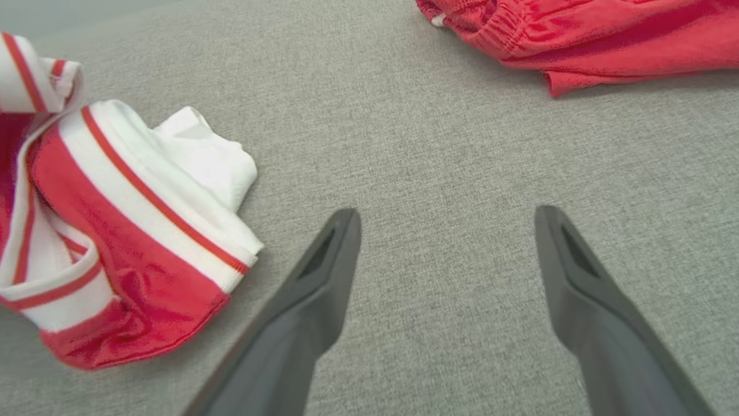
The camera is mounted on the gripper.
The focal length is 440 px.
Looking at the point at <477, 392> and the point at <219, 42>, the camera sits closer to the point at <477, 392>.
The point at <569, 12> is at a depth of 20 centimeters.
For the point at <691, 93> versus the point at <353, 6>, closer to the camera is the point at <691, 93>.
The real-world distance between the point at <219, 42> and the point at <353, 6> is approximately 9 centimeters.
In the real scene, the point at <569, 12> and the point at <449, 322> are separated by 16 centimeters, point to point.
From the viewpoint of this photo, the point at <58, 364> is 18 centimeters away.
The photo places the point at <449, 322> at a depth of 16 centimeters.
